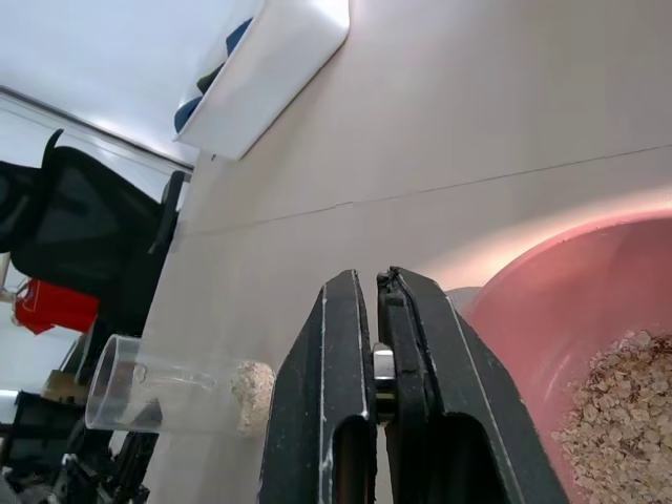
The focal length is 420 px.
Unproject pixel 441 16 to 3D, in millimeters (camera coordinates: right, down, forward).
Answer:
(81, -171, 299)

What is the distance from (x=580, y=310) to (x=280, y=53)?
1.270 ft

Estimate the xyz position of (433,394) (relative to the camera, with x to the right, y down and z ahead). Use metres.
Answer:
(0.015, 0.021, 0.061)

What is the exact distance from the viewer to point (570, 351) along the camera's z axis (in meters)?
0.149

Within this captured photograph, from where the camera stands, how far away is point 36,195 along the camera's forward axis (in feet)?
3.580

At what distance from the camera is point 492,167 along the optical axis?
0.722 ft

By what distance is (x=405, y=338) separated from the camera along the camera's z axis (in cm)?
7.1

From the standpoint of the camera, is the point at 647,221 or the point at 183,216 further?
the point at 183,216

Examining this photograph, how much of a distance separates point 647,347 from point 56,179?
1.298m

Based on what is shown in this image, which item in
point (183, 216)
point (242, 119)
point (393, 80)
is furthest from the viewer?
point (183, 216)

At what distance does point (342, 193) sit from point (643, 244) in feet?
0.739

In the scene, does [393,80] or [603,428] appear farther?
[393,80]

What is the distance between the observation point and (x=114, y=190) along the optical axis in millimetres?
1121

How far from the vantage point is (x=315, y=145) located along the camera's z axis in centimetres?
39.5

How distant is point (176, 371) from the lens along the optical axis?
0.302 metres

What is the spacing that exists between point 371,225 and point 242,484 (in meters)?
0.218

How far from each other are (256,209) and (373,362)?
40.9 cm

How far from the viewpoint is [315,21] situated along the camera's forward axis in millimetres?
405

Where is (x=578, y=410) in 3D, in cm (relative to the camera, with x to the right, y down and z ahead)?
(8.9, 5.7, 14.8)

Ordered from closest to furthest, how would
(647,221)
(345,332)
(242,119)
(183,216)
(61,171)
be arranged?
(345,332)
(647,221)
(242,119)
(183,216)
(61,171)

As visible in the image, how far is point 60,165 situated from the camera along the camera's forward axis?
1.092 meters

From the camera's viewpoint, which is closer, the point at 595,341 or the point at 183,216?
the point at 595,341

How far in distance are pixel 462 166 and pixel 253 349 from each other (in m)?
0.233
